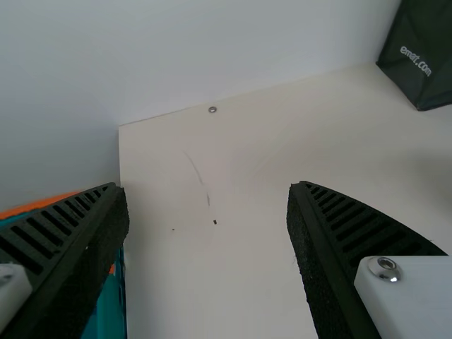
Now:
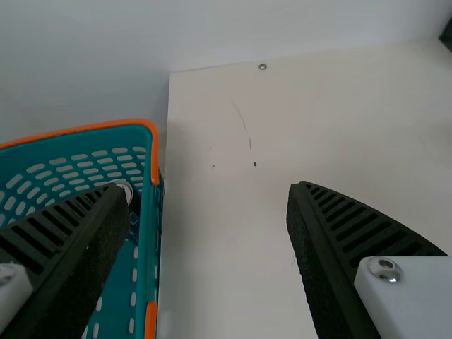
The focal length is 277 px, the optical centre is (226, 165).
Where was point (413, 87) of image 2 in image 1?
[359, 117]
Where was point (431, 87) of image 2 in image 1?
[376, 115]
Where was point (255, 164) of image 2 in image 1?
[215, 222]
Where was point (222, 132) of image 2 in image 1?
[178, 189]
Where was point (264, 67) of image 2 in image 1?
[214, 110]
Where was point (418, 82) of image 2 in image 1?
[363, 112]
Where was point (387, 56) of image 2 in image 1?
[332, 85]
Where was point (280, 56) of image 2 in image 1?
[229, 96]
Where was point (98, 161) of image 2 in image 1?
hidden
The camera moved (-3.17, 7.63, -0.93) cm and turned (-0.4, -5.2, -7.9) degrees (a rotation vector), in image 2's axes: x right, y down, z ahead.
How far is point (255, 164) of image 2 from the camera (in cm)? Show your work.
Match in image 1: (215, 222)
Lens distortion: small
Corrected for the turn = (215, 222) rotated by (0.4, 5.2, 7.9) degrees = (232, 220)
Shift in y = 220 - 164 = 56 px
Pixels from centre = 220 - 165 = 55 px
Depth = (focal length * move down - pixels from centre * move ahead) / shift = (277 * 7.63 - 55 * (-0.93)) / 56 = (2113.51 - (-51.15)) / 56 = 2164.66 / 56 = 38.7 cm
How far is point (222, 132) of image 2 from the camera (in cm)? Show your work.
Match in image 1: (178, 189)
Lens distortion: small
Corrected for the turn = (178, 189) rotated by (0.4, 5.2, 7.9) degrees = (201, 182)
Shift in y = 182 - 132 = 50 px
Pixels from centre = 182 - 165 = 17 px
Depth = (focal length * move down - pixels from centre * move ahead) / shift = (277 * 7.63 - 17 * (-0.93)) / 50 = (2113.51 - (-15.81)) / 50 = 2129.32 / 50 = 42.6 cm
